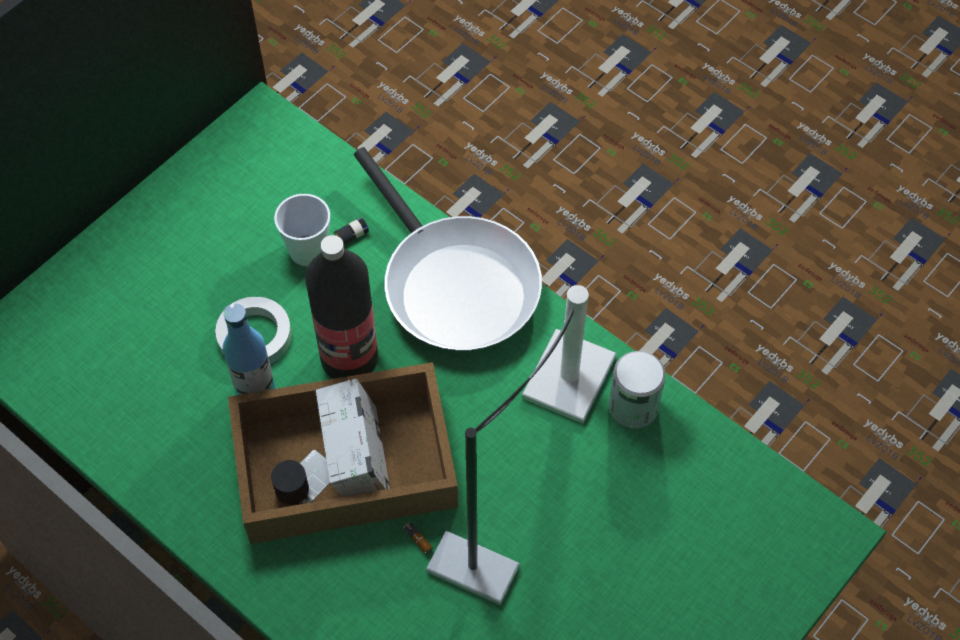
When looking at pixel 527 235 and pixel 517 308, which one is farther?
pixel 527 235

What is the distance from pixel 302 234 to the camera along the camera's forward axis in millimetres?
2422

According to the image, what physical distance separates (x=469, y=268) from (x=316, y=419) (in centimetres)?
34.7

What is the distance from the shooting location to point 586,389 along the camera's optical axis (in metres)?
2.27

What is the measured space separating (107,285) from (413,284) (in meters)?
0.48

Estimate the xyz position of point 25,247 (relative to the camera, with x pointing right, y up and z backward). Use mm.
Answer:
(-697, 111, -2341)

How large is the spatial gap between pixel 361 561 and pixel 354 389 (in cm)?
24.2

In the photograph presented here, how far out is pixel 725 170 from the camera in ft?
10.93

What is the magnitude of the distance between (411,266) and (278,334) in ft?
0.78

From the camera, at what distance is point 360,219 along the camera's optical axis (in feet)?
7.92

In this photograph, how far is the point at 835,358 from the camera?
3.09 metres

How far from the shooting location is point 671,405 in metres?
2.27

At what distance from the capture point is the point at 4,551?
2.89 metres

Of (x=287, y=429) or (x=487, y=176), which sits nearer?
(x=287, y=429)

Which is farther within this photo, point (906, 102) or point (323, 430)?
point (906, 102)

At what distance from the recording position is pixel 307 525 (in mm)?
2147

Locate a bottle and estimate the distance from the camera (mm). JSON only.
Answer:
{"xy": [245, 354], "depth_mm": 2143}

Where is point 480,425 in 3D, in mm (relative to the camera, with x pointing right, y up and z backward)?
(1, -125, -1803)
